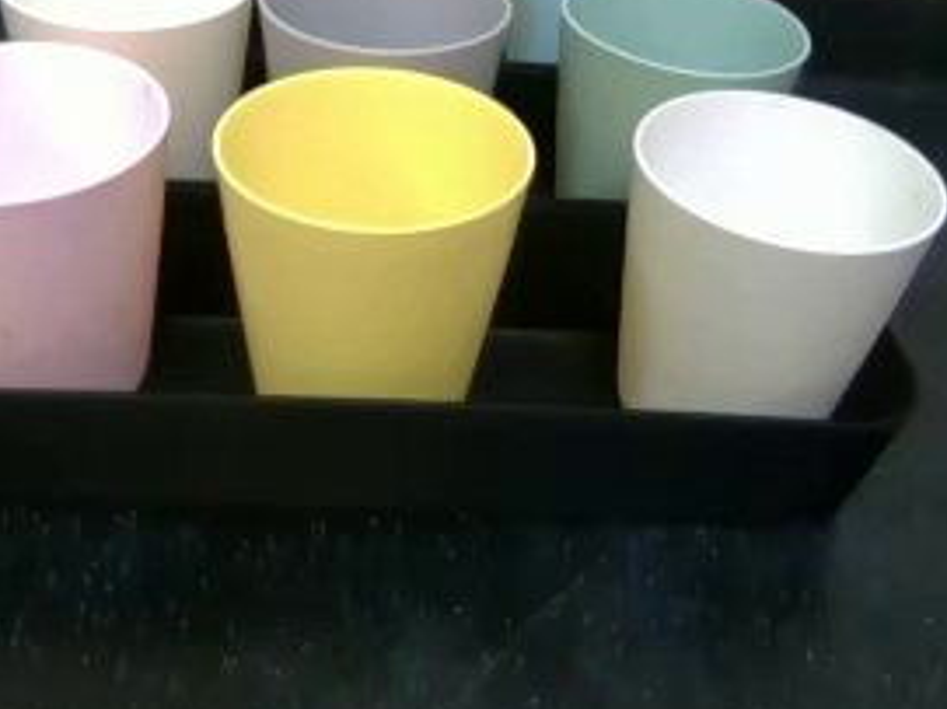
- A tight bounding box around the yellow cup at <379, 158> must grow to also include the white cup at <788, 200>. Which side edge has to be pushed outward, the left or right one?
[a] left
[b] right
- b
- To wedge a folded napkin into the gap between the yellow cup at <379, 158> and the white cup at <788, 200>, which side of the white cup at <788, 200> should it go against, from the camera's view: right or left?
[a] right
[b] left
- b
